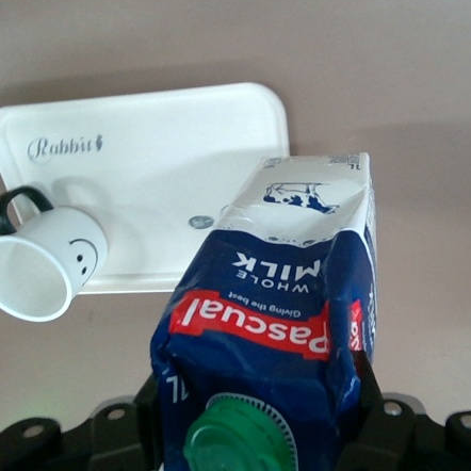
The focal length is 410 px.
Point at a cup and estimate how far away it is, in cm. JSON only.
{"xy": [32, 269], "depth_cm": 42.6}
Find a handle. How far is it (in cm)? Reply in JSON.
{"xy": [2, 223], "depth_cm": 42.0}
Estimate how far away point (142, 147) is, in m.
0.417
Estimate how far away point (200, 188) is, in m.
0.428
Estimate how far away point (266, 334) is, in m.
0.128
